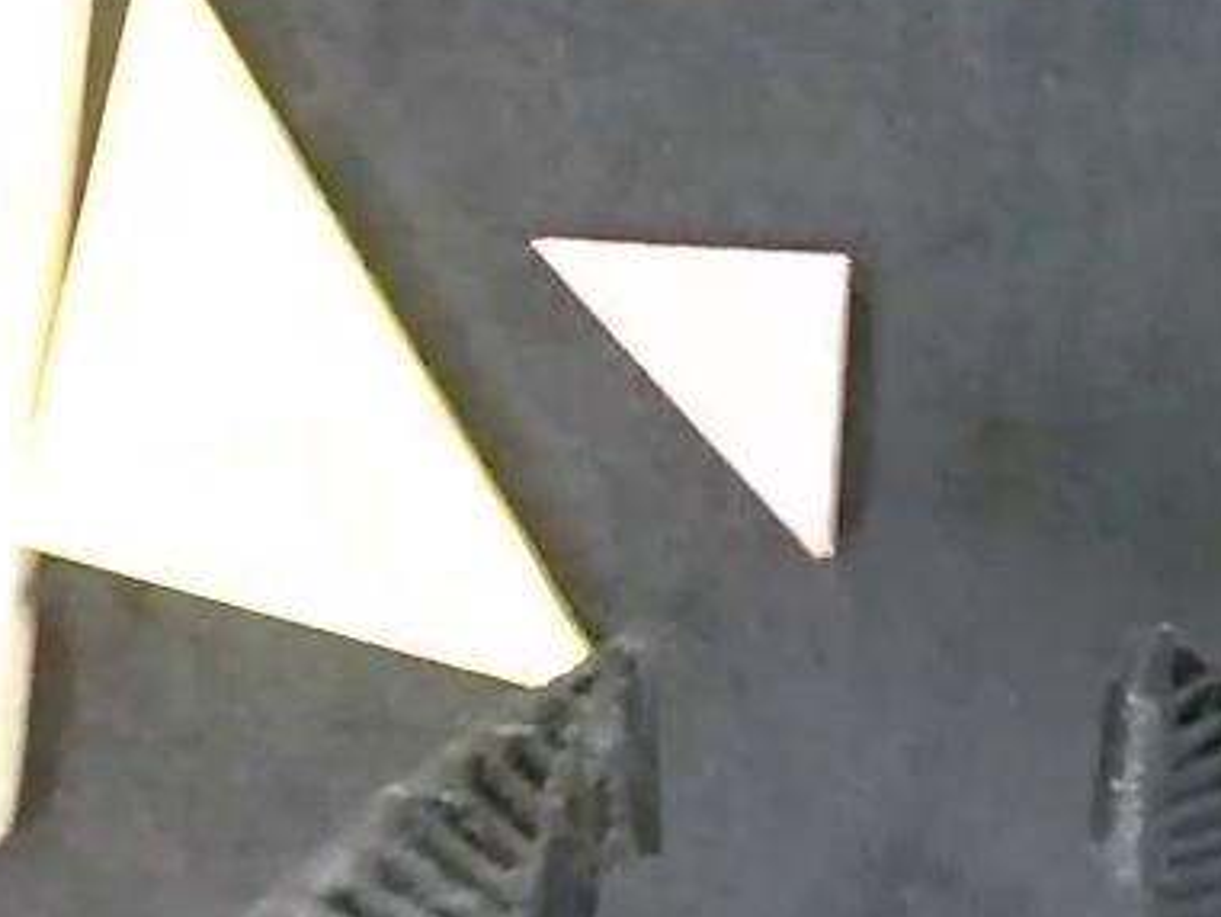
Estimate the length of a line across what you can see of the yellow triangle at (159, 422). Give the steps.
Real size ≈ 4.8 cm
Endpoints: (24, 503), (379, 292)
Apparent size = sqrt((379 - 24)^2 + (503 - 292)^2) = 413 px
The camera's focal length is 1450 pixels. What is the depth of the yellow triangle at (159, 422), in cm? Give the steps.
Depth = focal length * real size / apparent size = 1450 * 4.8 / 413 = 16.9 cm
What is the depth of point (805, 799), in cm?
18.1
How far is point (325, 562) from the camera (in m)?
0.171
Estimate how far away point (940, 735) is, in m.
0.181
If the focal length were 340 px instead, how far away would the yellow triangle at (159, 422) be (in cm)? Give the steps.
Depth = focal length * real size / apparent size = 340 * 4.8 / 413 = 4.0 cm
